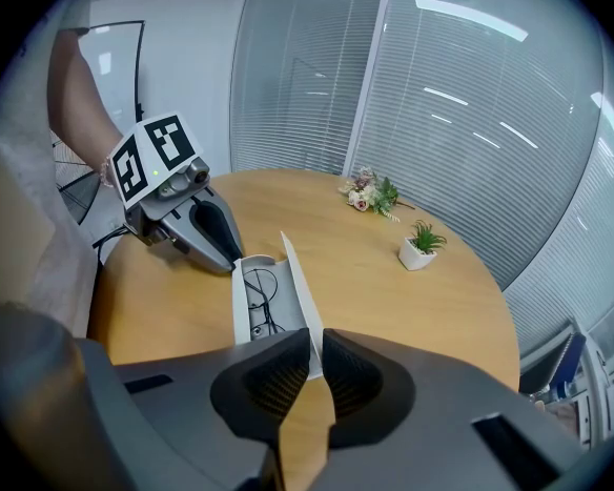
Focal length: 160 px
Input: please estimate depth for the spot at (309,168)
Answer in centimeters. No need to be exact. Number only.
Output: 96
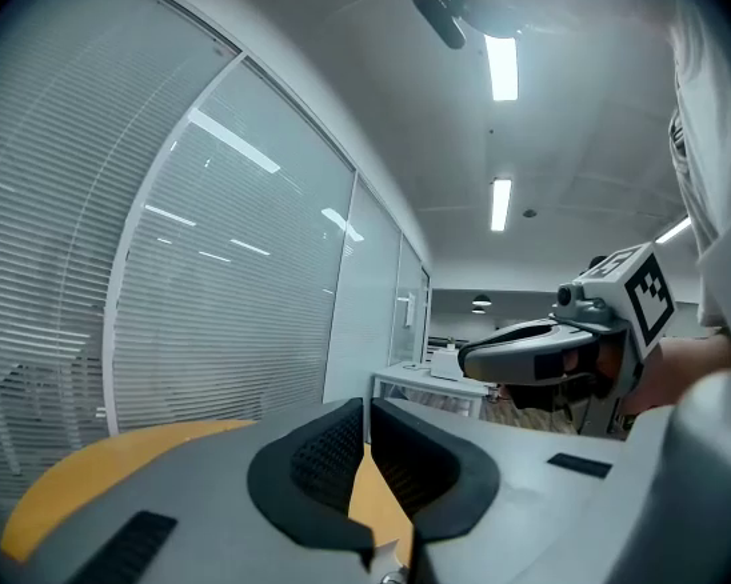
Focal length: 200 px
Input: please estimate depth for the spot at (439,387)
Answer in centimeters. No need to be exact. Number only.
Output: 155
